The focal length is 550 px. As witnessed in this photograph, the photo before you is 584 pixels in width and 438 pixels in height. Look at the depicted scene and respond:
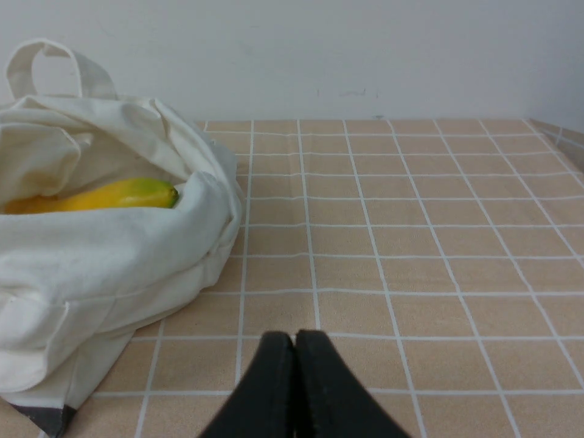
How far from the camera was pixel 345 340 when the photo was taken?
34.3 centimetres

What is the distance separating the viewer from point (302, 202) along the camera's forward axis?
47.5 cm

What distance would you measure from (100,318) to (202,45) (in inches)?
14.32

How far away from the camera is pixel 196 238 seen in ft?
0.997

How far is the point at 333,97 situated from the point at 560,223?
10.30 inches

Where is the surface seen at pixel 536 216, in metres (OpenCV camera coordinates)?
(0.204, -0.002, 0.473)

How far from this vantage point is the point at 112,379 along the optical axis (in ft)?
1.003

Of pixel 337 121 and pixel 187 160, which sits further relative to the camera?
pixel 337 121

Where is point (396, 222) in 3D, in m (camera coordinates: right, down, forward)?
(0.086, 0.003, 0.456)

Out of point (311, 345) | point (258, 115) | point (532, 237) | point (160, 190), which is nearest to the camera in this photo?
point (311, 345)

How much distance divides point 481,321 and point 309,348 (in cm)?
29.5

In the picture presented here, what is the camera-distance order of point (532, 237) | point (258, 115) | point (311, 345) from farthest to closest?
1. point (258, 115)
2. point (532, 237)
3. point (311, 345)

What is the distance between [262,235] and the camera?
430 millimetres

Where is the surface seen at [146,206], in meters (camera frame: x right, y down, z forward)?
(-0.087, -0.007, 0.324)

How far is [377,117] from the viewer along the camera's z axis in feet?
2.055

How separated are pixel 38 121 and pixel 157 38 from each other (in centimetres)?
22.6

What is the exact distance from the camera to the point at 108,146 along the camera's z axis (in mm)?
404

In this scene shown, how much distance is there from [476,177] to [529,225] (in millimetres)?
81

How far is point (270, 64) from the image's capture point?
0.576 meters

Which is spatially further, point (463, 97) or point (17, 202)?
point (463, 97)

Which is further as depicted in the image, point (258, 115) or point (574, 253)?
point (258, 115)

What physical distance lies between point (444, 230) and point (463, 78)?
0.766 feet

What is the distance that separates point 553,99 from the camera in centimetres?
63.5
